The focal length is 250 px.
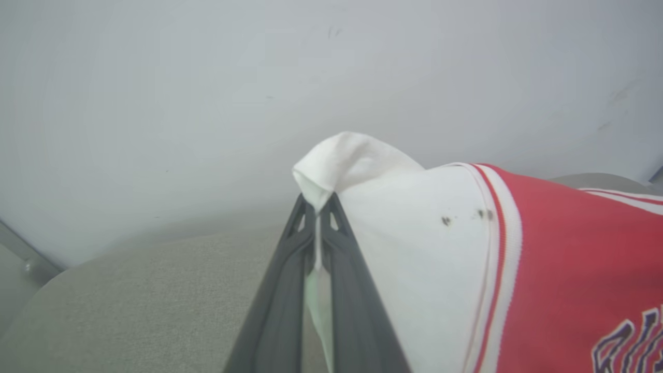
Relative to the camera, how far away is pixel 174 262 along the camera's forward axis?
35.2cm

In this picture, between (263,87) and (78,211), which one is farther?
(78,211)

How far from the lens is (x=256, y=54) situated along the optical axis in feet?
1.23

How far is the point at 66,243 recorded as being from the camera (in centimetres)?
53.4

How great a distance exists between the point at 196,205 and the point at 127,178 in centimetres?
13.0

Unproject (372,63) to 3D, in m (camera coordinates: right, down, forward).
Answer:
(0.069, -0.186, 0.407)

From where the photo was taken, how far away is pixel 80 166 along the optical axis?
43.1 cm

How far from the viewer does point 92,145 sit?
41.4 centimetres

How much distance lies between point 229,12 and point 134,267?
0.38 m

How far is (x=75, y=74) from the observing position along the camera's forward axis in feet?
1.14

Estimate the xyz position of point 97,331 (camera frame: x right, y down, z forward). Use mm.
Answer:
(-264, 174, 274)

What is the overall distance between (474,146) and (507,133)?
7.8 centimetres

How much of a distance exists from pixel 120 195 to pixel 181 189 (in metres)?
0.11

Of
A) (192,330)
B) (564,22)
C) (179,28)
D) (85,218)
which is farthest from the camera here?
(85,218)

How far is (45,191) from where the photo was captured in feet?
1.48

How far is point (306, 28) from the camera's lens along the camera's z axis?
365 mm

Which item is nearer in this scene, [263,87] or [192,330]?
[192,330]

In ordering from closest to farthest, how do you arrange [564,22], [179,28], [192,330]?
[192,330] < [179,28] < [564,22]

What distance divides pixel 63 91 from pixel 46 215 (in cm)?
29.8

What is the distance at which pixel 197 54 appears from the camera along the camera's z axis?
1.186 ft

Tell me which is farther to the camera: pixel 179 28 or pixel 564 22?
pixel 564 22

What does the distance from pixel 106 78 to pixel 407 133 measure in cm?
49.9

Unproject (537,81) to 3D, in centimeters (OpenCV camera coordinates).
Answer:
(40.1, -18.9, 47.3)
